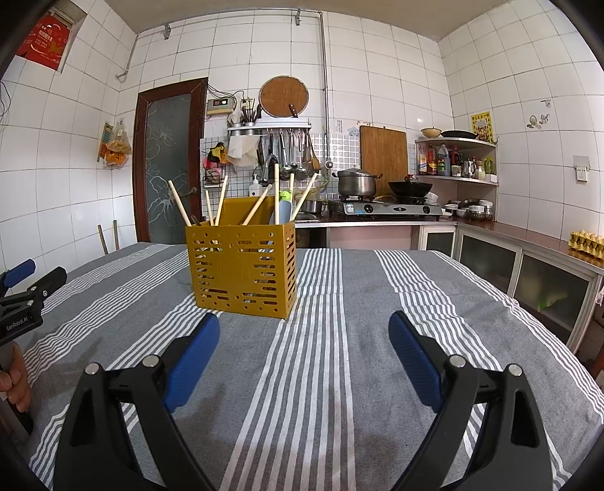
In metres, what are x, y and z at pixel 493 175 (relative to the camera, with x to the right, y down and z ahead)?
(1.516, -0.574, 1.315)

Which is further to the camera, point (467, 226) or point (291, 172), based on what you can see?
point (291, 172)

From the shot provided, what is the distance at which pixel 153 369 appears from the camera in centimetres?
6.0

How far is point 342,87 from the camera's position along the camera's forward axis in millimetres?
1517

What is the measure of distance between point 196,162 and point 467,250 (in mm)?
1996

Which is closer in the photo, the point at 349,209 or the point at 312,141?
the point at 349,209

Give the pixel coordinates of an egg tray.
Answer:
[587, 244]

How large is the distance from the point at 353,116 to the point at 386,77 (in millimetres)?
563

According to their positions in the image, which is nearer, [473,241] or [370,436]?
[370,436]

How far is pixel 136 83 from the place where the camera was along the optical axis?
122.2cm

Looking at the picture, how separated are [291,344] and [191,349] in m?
0.191

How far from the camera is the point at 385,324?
279mm

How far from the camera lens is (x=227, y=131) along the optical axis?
4.768 feet

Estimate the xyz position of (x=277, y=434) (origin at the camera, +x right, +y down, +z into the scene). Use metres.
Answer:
(-0.019, 0.142, 0.134)

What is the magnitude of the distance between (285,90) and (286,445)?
1885 millimetres

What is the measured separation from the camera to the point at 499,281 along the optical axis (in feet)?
3.159

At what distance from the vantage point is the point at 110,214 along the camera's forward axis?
56.40 inches

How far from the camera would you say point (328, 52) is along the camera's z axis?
1417 millimetres
